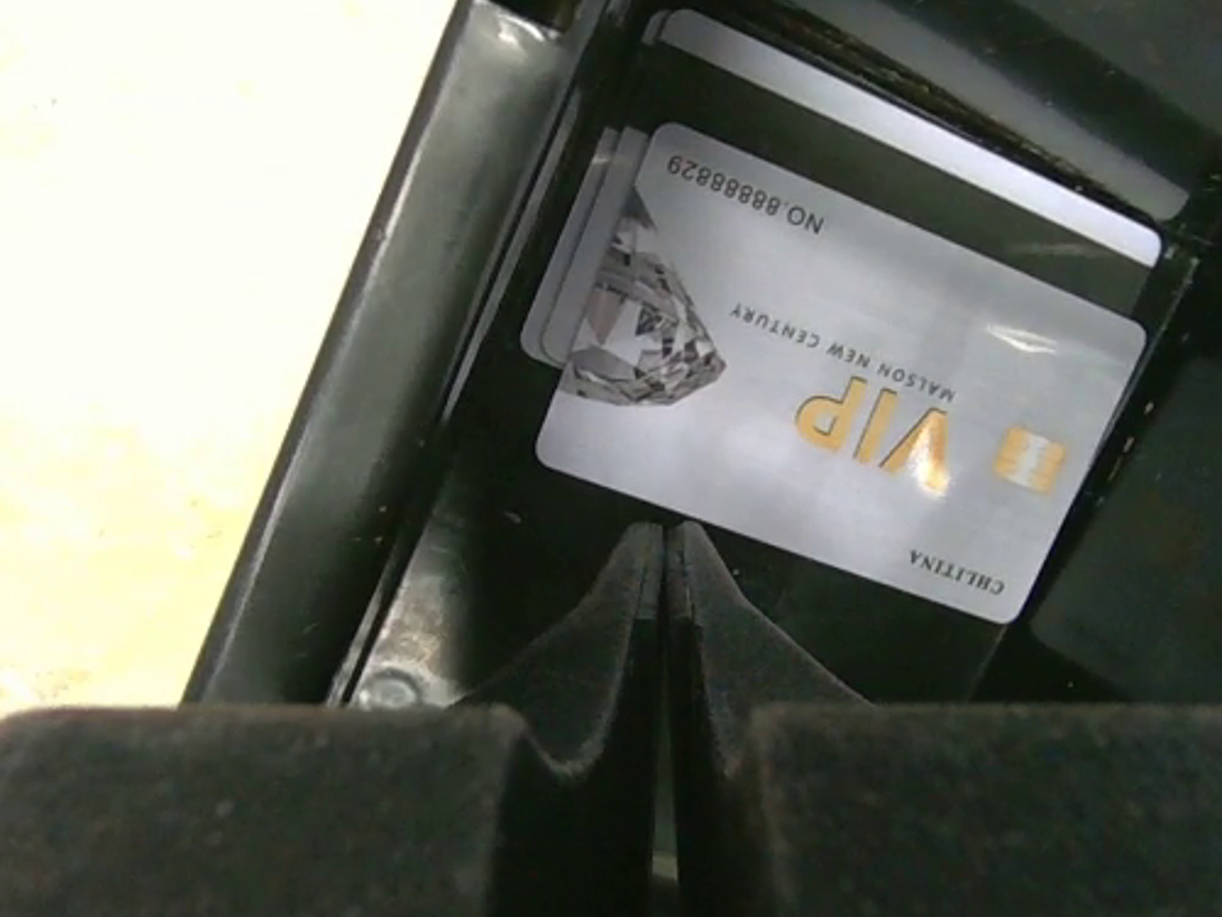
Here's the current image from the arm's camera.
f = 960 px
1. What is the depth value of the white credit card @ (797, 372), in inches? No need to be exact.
6 in
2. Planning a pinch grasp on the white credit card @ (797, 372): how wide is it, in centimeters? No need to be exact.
5 cm
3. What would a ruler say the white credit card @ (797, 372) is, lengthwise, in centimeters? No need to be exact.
9 cm
